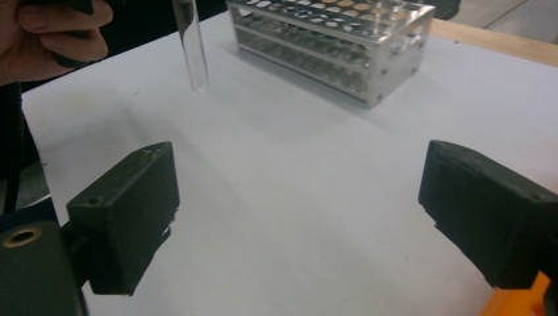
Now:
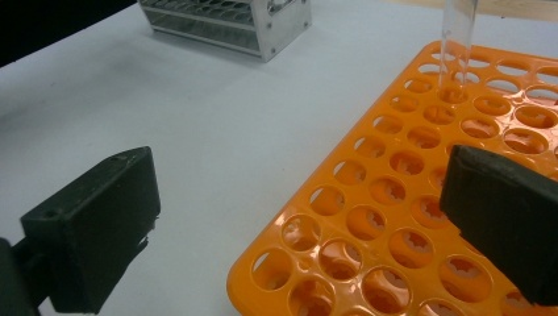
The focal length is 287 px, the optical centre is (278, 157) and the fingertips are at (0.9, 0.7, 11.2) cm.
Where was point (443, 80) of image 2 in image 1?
out of view
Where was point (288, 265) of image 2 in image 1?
out of view
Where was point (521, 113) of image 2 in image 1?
out of view
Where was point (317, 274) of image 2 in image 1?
out of view
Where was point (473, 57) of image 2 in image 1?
out of view
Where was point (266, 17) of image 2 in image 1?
[384, 63]
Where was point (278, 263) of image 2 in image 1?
out of view
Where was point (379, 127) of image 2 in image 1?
out of view
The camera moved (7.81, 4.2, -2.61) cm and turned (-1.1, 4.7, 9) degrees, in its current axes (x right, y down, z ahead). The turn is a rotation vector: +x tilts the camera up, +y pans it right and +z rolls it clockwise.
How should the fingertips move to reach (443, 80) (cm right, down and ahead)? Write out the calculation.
Match in image 1: out of view, so can't triangulate
Depth by eye ≈ 18.0 cm
Right of the camera = (x - centre x) × depth / focal length = (443 - 278) × 18.0 / 287 = 10.3 cm
Down from the camera = (y - centre y) × depth / focal length = (80 - 157) × 18.0 / 287 = -4.8 cm
Offset = (right, down, depth) - fingertips = (10.3, -4.8, 18.0) - (0.9, 0.7, 11.2) = (9.4, -5.5, 6.8) cm
Would the fingertips close on that exact spot? no
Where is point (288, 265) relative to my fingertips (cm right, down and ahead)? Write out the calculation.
Match in image 1: out of view, so can't triangulate
Depth by eye ≈ 13.3 cm
Right of the camera = (x - centre x) × depth / focal length = (288 - 278) × 13.3 / 287 = 0.5 cm
Down from the camera = (y - centre y) × depth / focal length = (265 - 157) × 13.3 / 287 = 5.0 cm
Offset = (right, down, depth) - fingertips = (0.5, 5.0, 13.3) - (0.9, 0.7, 11.2) = (-0.4, 4.3, 2.1) cm
Would the fingertips close on that exact spot? no
